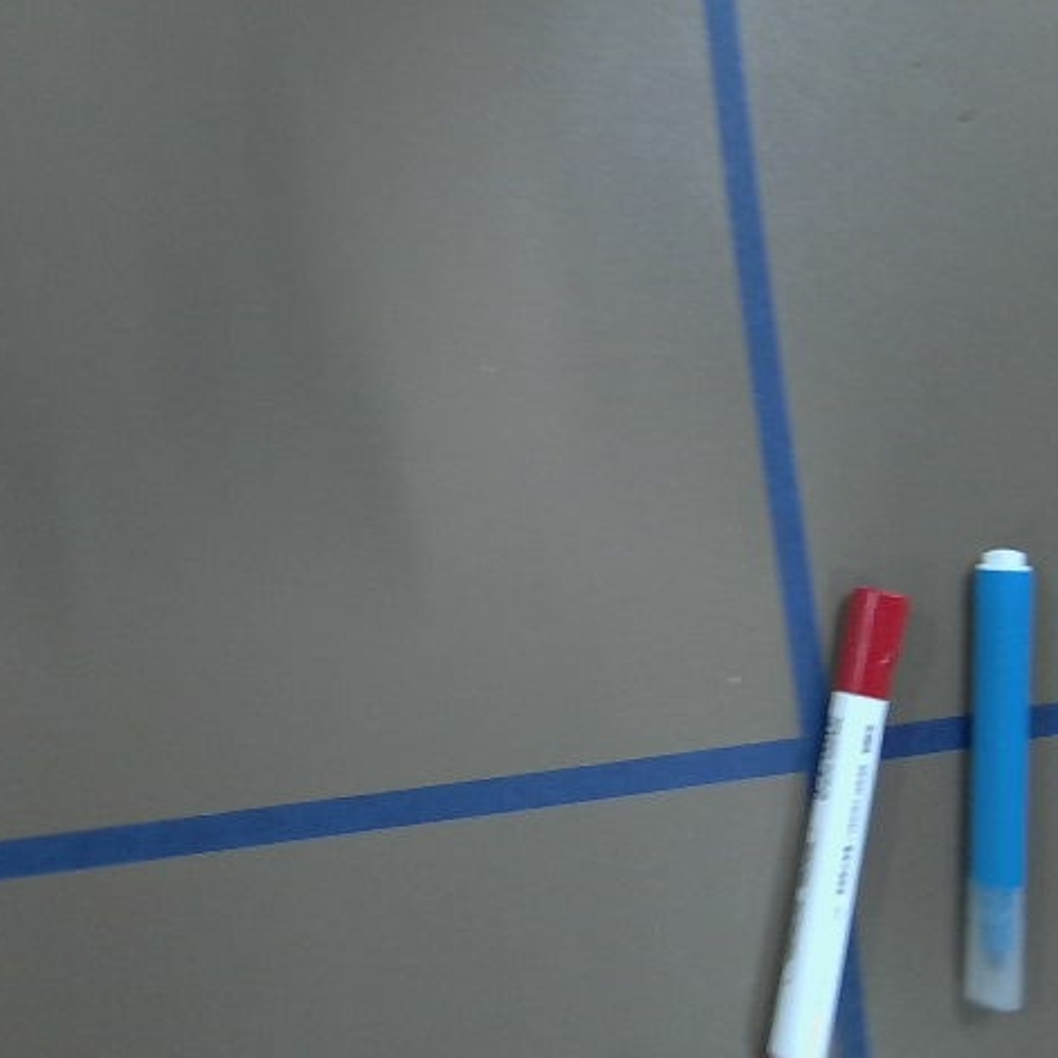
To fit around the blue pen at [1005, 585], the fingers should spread 1.6 cm.
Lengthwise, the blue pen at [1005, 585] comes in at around 13.4 cm.
